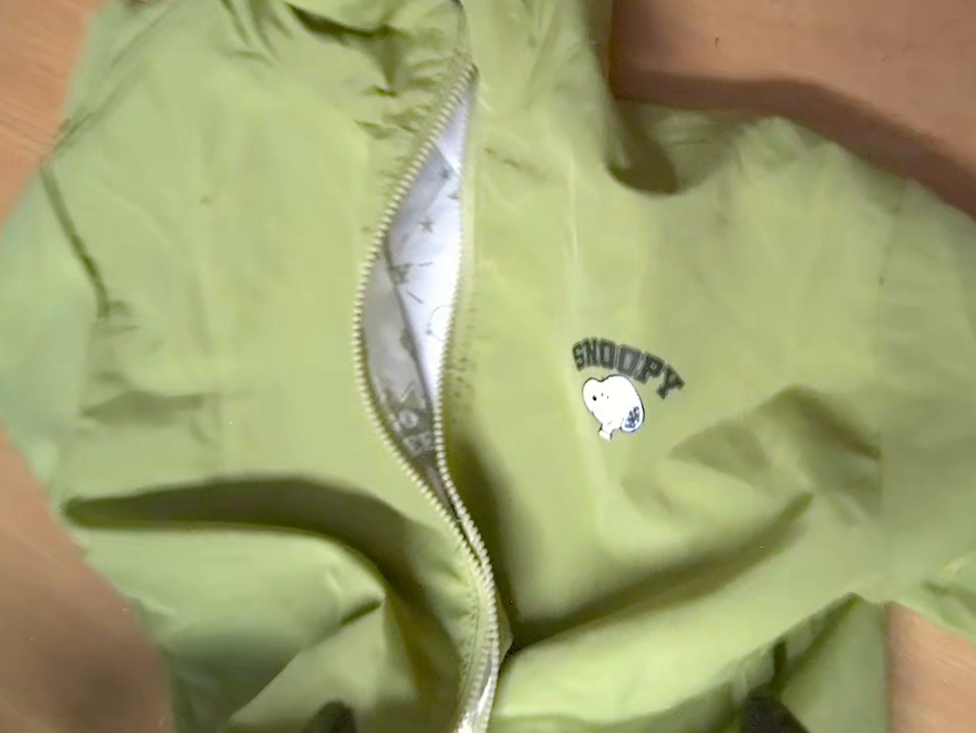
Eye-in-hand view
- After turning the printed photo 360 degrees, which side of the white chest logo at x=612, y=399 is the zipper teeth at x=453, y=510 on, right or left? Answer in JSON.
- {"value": "left"}
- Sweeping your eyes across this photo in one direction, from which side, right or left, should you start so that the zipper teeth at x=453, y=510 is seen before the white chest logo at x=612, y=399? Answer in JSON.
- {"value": "left"}
